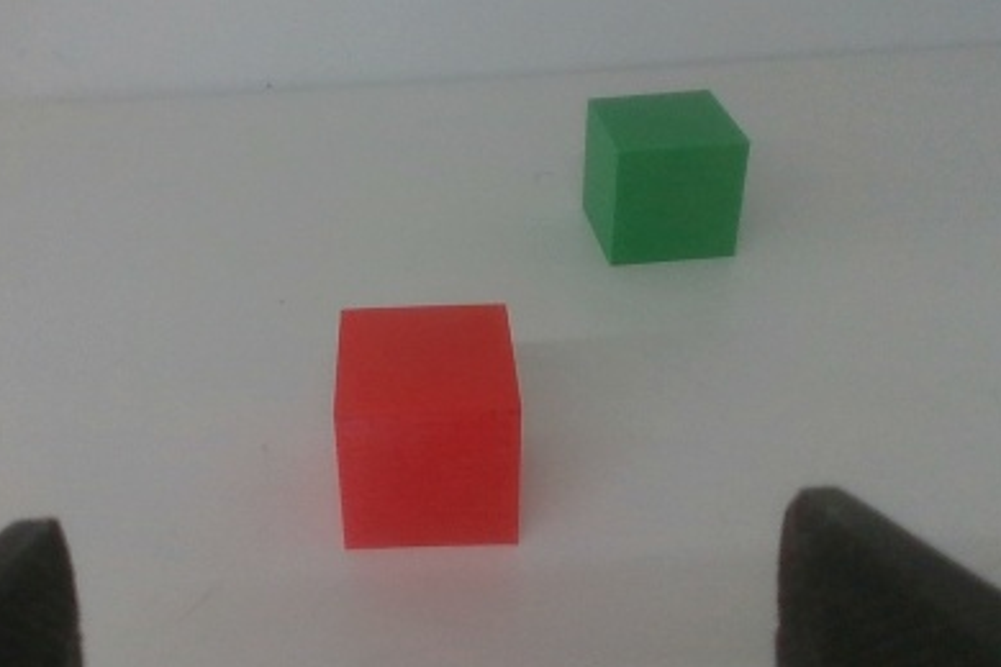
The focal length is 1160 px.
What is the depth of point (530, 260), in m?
0.46
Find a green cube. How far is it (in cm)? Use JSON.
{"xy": [666, 150], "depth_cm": 41.7}
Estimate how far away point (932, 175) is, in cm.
50.1
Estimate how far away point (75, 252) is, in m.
0.48
